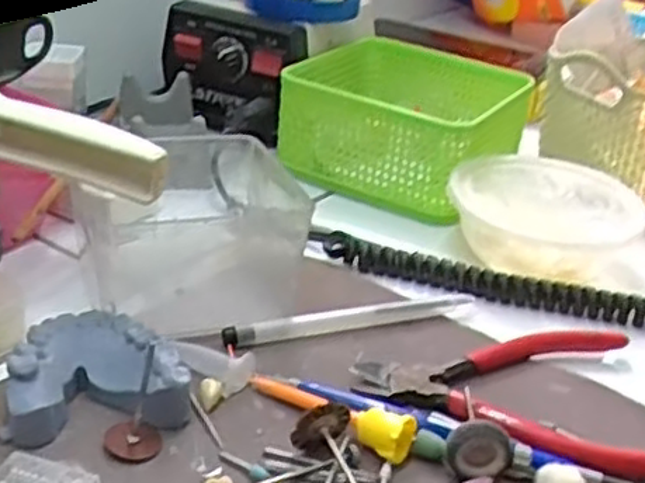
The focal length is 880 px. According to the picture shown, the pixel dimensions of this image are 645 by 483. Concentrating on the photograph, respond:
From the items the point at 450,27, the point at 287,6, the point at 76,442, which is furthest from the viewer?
the point at 450,27

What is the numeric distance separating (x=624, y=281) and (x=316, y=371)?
0.667 feet

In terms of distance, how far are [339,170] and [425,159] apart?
59 millimetres

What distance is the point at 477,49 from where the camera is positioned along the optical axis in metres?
0.889

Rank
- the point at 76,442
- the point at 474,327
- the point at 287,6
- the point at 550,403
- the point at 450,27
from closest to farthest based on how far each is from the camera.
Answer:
the point at 76,442 → the point at 550,403 → the point at 474,327 → the point at 287,6 → the point at 450,27

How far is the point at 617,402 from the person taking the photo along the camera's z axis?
38.2cm

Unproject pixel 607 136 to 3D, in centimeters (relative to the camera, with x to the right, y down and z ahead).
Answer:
(17.5, -6.4, 53.7)

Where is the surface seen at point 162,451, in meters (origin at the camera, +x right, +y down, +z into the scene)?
(-0.060, 0.078, 0.330)

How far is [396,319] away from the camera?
1.381ft

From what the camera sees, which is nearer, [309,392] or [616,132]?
[309,392]

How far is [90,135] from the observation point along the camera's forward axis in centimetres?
38.7

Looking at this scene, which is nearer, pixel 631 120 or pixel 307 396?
pixel 307 396

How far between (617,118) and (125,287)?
0.306 meters

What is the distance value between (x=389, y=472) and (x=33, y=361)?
13.9 cm

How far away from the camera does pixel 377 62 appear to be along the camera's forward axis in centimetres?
63.2

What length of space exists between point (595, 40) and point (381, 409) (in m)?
0.381

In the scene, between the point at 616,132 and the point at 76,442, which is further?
the point at 616,132

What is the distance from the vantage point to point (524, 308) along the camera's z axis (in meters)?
0.446

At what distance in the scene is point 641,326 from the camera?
1.447 ft

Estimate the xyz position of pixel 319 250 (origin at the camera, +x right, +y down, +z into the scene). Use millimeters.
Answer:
(-1, 5, 466)

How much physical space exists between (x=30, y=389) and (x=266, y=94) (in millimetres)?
299

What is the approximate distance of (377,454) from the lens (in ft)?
1.095

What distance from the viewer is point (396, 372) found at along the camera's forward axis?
37.4 centimetres
